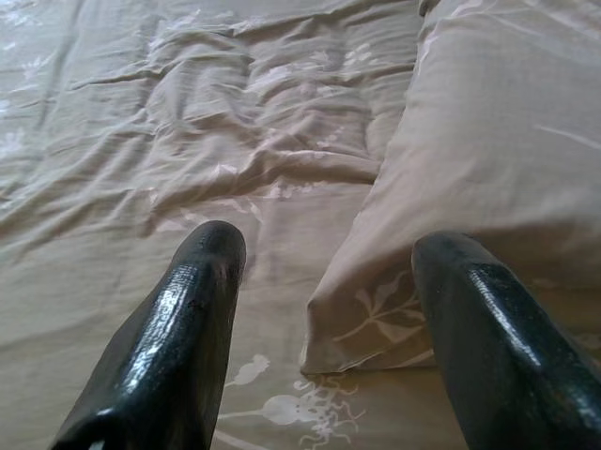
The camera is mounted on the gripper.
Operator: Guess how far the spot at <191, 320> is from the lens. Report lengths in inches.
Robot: 2.4
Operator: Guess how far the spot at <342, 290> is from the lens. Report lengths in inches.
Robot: 11.4
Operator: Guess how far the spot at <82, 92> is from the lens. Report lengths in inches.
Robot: 21.2
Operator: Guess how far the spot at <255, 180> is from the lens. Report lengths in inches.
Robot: 16.5
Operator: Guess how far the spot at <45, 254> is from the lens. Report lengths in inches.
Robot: 15.3
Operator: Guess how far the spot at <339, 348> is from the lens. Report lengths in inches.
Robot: 11.5
